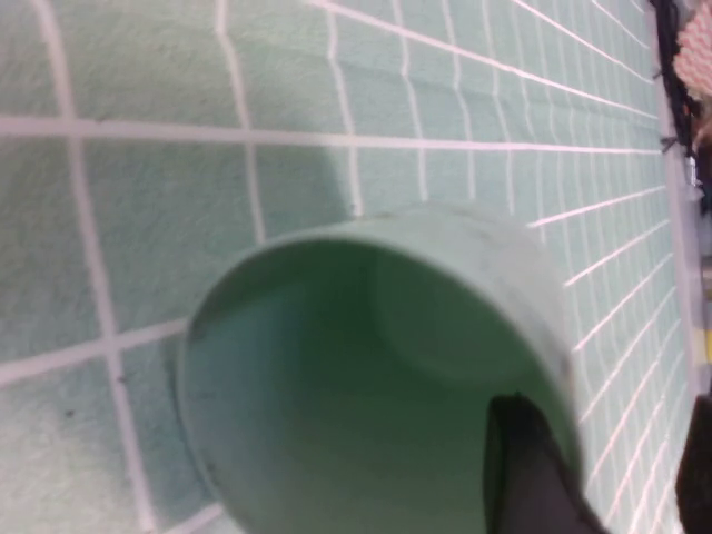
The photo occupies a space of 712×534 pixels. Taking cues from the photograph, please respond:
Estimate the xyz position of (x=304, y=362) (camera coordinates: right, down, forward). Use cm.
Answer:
(-1.2, 2.2, 16.8)

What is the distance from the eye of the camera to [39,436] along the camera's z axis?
11.2cm

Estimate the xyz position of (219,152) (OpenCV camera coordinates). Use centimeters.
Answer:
(-3.0, -2.8, 15.3)

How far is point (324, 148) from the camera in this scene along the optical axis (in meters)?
0.19

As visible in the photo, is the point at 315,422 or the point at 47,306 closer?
the point at 47,306

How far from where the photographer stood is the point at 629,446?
0.47m

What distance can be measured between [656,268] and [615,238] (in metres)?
0.16

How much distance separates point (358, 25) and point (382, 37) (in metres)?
0.01

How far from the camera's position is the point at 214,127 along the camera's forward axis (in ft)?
0.50

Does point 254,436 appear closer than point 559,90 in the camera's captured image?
Yes

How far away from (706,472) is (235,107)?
12.1cm

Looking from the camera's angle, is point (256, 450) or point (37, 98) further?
point (256, 450)

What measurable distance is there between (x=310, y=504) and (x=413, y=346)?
63 mm

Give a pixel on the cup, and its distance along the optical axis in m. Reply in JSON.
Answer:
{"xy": [367, 378], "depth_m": 0.185}

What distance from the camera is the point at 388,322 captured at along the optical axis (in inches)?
7.75

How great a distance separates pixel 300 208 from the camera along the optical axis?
0.18 meters

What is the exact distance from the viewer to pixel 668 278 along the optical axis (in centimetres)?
67.1

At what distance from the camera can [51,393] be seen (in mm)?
114
